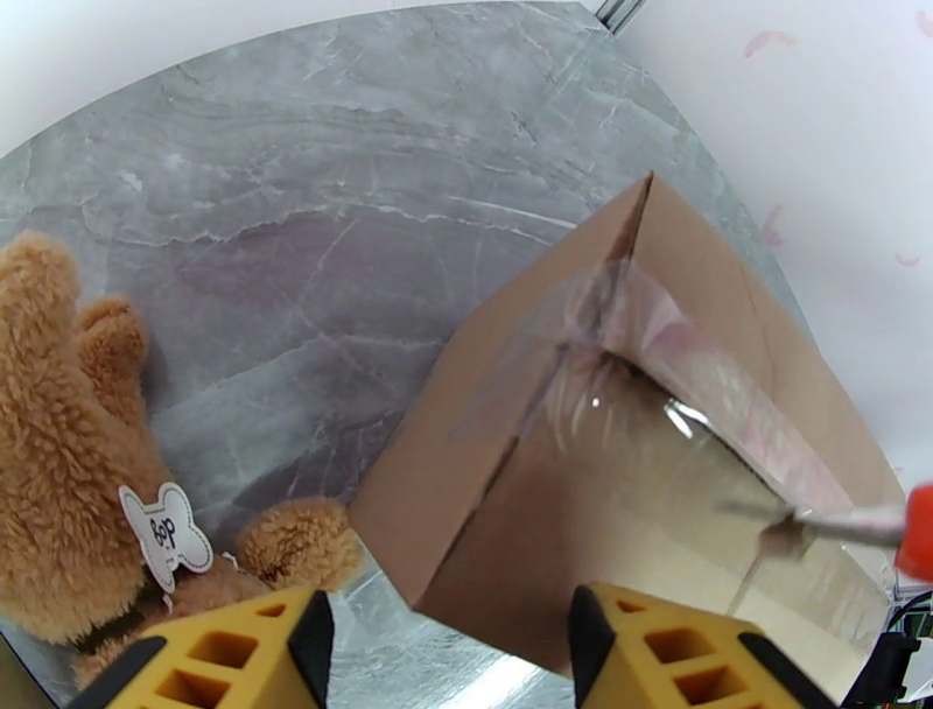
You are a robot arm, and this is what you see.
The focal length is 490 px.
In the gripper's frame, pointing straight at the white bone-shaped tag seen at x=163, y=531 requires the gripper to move down.
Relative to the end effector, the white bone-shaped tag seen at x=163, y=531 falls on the left.
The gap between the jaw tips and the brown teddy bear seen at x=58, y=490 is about 12.6 cm.
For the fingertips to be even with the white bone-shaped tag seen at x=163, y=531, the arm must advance 3.8 cm.
